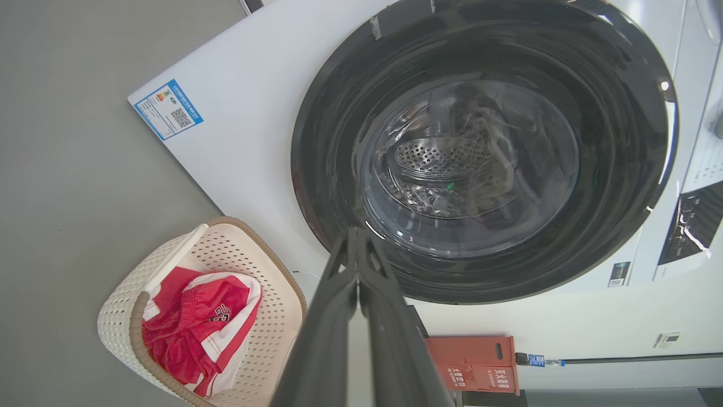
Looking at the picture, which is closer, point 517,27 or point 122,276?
point 517,27

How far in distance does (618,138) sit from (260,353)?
67.2 cm

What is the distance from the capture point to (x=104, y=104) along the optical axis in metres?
0.437

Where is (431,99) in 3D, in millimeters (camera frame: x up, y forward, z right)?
(158, 375, 97)

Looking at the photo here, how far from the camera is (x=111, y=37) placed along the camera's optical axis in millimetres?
460

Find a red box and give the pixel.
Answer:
(474, 361)

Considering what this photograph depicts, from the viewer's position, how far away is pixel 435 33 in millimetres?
297

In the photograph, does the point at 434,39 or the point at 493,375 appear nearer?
the point at 434,39

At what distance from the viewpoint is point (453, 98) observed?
37.1cm

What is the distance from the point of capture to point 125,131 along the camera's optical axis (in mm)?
461

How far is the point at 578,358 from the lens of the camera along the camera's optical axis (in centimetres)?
179.1

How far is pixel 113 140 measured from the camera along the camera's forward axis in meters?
0.442

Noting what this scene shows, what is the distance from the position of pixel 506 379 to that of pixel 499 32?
2.238 m

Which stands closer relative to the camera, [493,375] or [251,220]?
[251,220]

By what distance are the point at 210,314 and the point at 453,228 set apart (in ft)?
1.521

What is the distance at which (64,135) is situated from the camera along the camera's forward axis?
1.252ft

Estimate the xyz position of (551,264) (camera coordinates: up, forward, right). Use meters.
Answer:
(-0.081, 0.451, 0.316)
